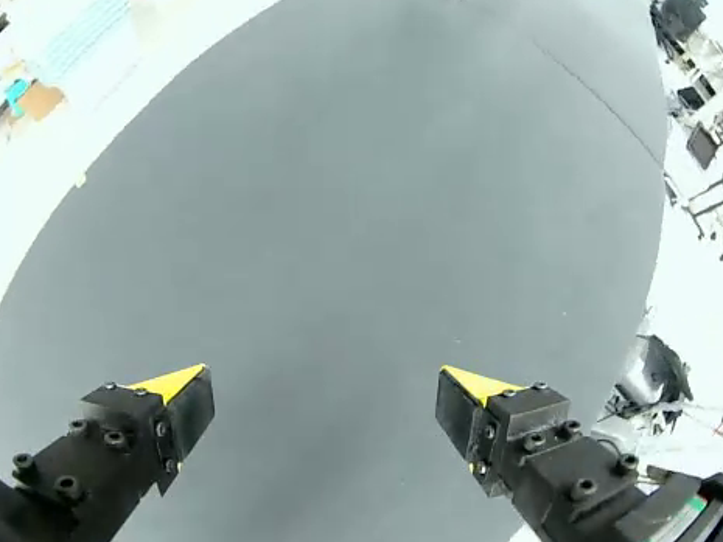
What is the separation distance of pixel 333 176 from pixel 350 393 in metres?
0.209

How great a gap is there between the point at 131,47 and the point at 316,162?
5.623 ft

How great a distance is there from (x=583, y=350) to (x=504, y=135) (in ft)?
0.878

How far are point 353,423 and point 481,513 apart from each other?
0.186 meters

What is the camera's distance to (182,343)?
0.275m

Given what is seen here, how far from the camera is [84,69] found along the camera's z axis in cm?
91.6

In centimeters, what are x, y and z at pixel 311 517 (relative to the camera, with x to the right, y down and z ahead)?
(-4.0, 24.2, 25.2)

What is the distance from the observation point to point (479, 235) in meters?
0.321

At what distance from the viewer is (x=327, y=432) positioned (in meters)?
0.272

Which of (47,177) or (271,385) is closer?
(271,385)

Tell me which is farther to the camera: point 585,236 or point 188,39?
point 188,39

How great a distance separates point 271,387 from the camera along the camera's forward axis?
276mm

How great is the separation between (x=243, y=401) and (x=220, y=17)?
2.048 meters

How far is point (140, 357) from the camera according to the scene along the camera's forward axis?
26.7cm

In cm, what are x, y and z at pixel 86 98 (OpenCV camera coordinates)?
(-133.7, -85.9, 102.7)

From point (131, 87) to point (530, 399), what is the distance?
1885 mm

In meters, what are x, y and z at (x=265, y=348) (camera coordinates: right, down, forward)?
(-0.086, 0.071, 0.282)

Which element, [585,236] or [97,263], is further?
[585,236]

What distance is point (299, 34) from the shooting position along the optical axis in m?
0.357

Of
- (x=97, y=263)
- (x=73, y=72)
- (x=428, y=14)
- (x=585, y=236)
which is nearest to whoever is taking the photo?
(x=97, y=263)

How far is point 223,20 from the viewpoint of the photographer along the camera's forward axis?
1353 millimetres

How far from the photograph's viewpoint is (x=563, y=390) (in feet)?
0.974

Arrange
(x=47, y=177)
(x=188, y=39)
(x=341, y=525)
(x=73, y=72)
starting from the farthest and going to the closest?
(x=188, y=39) > (x=47, y=177) > (x=73, y=72) > (x=341, y=525)
